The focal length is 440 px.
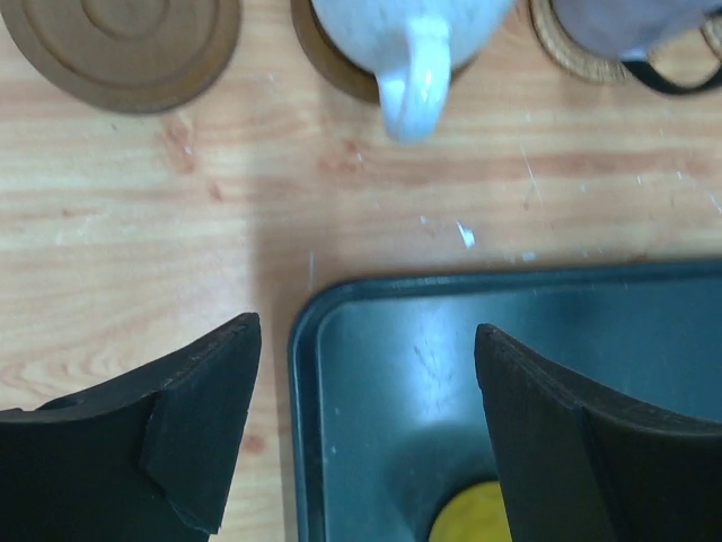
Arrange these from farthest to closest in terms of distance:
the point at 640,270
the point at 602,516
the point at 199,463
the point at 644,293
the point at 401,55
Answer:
the point at 644,293, the point at 640,270, the point at 401,55, the point at 199,463, the point at 602,516

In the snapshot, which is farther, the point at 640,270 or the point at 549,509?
the point at 640,270

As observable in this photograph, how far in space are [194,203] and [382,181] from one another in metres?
0.10

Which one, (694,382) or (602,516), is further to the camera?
(694,382)

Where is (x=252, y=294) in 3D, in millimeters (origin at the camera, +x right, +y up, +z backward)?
(-64, -11, -244)

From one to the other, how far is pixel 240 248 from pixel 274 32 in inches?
4.64

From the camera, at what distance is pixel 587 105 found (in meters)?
0.27

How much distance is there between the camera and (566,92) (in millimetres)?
264

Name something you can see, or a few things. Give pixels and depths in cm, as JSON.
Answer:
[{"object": "empty dark brown coaster", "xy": [124, 45], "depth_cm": 21.6}]

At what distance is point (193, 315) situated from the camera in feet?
0.79

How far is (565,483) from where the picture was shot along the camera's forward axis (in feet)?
0.26

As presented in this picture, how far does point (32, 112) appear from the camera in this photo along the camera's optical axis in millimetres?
219

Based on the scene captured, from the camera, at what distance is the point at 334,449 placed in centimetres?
25.8

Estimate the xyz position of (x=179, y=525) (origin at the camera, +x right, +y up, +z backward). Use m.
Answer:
(-0.038, -0.051, -0.088)

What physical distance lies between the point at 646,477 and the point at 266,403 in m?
0.22

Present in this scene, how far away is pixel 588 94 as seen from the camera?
0.27 meters

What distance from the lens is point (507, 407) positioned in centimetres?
11.1

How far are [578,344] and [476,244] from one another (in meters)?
0.09
